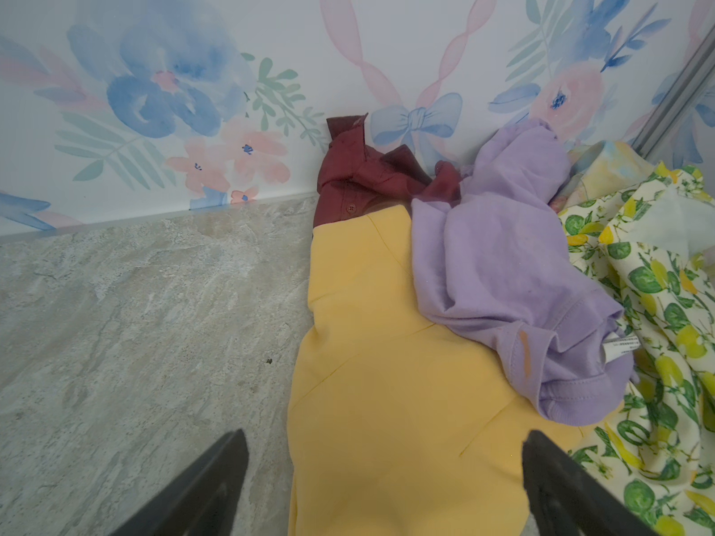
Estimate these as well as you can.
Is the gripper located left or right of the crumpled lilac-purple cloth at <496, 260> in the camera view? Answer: left
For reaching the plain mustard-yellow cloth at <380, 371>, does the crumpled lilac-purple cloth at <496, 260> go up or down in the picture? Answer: down
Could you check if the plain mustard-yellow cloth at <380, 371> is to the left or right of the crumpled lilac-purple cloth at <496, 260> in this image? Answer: left
